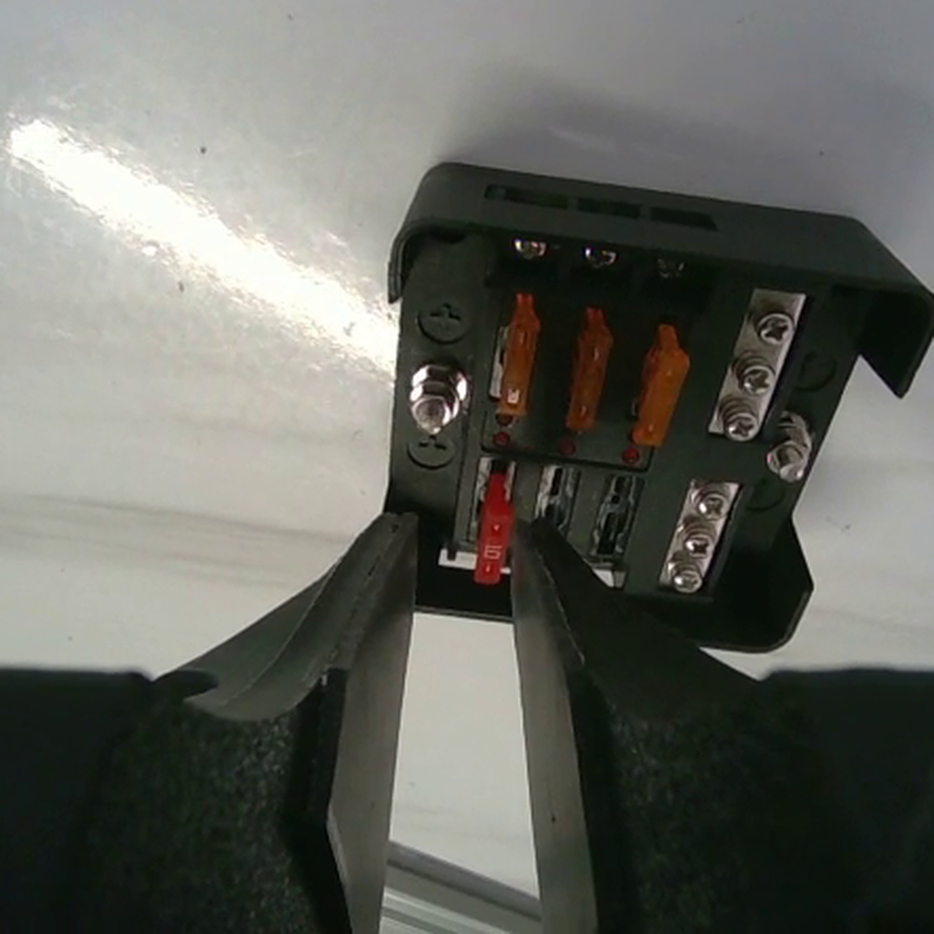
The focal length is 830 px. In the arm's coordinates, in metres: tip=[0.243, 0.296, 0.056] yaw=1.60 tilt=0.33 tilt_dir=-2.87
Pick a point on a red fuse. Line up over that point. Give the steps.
Red fuse: pixel (494, 542)
Where the gripper would land: (459, 465)
Offset right in the picture ≈ 0.008 m
Offset up in the picture ≈ -0.016 m
Picture right, in the arm's axes = (cos(yaw), sin(yaw)) = (cos(1.60), sin(1.60)) = (-0.029, 1.000)
Picture up, in the arm's axes = (-sin(yaw), cos(yaw)) = (-1.000, -0.029)
Move = offset right × picture right + offset up × picture up = 0.008 × (-0.029, 1.000) + (-0.016) × (-1.000, -0.029) = (0.016, 0.008) m
New position = tip + move = (0.243, 0.296) + (0.016, 0.008) = (0.259, 0.304) m
Length of the move = √(0.016² + 0.008²) = 0.018 m
Lined up before the move (within 0.02 m)? 0.018 < 0.02, so yes
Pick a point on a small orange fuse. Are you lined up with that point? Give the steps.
Small orange fuse: pixel (667, 363)
Where the gripper would land: (459, 465)
Offset right in the picture ≈ 0.037 m
Offset up in the picture ≈ 0.029 m
Picture right, in the arm's axes = (cos(yaw), sin(yaw)) = (cos(1.60), sin(1.60)) = (-0.029, 1.000)
Picture up, in the arm's axes = (-sin(yaw), cos(yaw)) = (-1.000, -0.029)
Move = offset right × picture right + offset up × picture up = 0.037 × (-0.029, 1.000) + 0.029 × (-1.000, -0.029) = (-0.030, 0.036) m
New position = tip + move = (0.243, 0.296) + (-0.030, 0.036) = (0.213, 0.332) m
Length of the move = √((-0.030)² + 0.036²) = 0.047 m
Lined up (within 0.02 m)? 0.047 ≥ 0.02, so no
